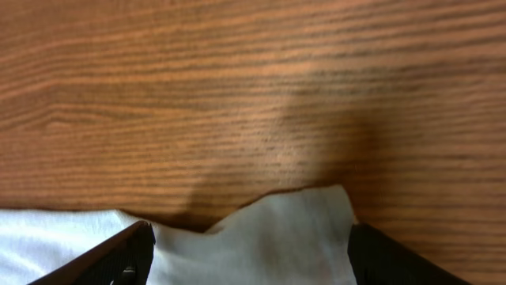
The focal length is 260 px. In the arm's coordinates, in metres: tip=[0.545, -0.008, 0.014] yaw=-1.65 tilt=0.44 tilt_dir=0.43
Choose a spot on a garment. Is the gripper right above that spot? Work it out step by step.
Garment: pixel (277, 245)
Spot straight below the gripper: (259, 219)
Error right in the picture ≈ 0.008 m
Error up in the picture ≈ -0.010 m
Picture right, in the arm's axes = (cos(yaw), sin(yaw)) = (cos(-1.65), sin(-1.65)) = (-0.079, -0.997)
Picture up, in the arm's axes = (-sin(yaw), cos(yaw)) = (0.997, -0.079)
Move = error right × picture right + error up × picture up = 0.008 × (-0.079, -0.997) + (-0.010) × (0.997, -0.079) = (-0.011, -0.007) m
Target = tip + move = (0.545, -0.008) + (-0.011, -0.007) = (0.534, -0.015) m
Length of the move = √((-0.011)² + (-0.007)²) = 0.013 m
Lined up (within 0.02 m)? 0.013 < 0.02, so yes
